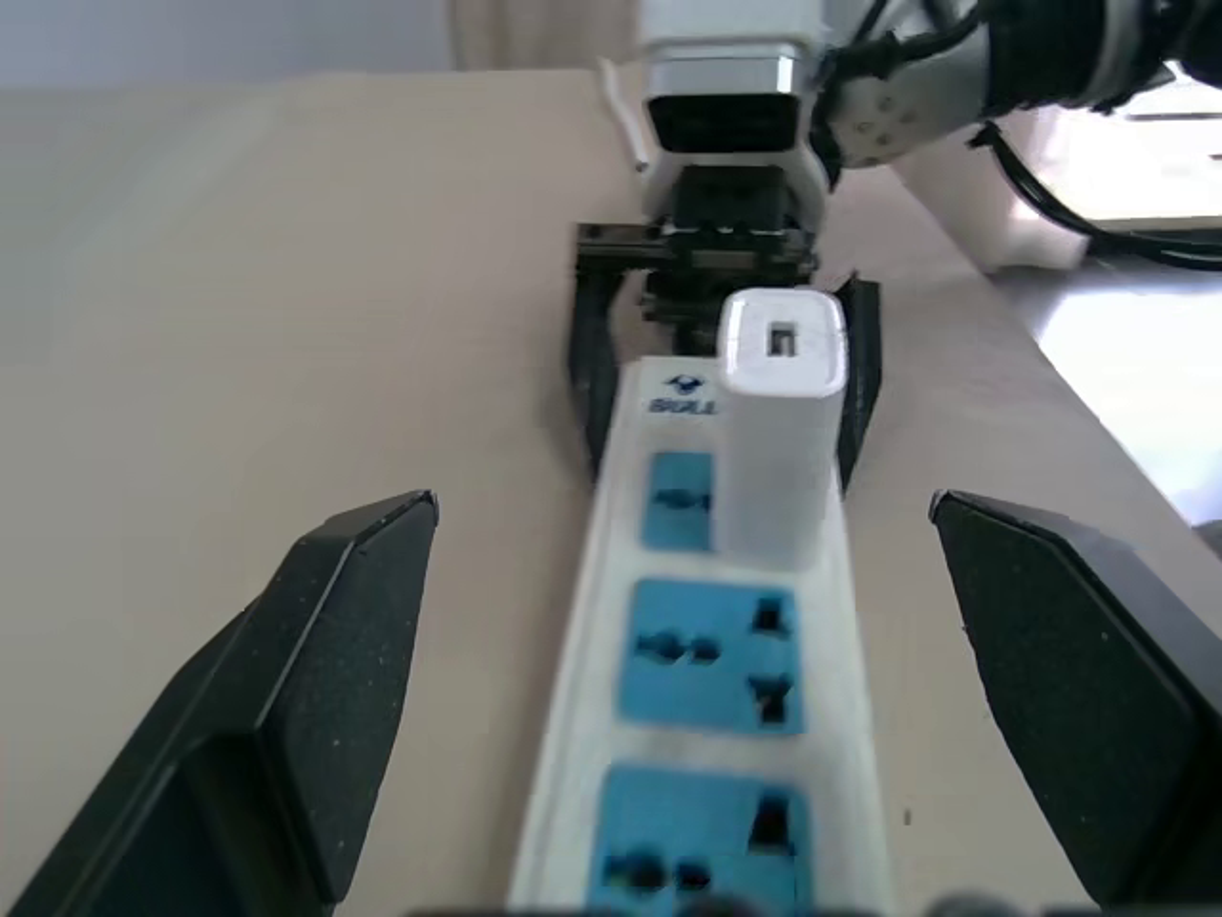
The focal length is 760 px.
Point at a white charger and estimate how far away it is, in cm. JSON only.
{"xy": [783, 352], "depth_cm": 14.1}
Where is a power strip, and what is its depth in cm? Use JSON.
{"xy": [608, 763], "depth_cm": 12.9}
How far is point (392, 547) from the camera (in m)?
0.09
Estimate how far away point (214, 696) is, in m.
0.06
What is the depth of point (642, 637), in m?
0.15
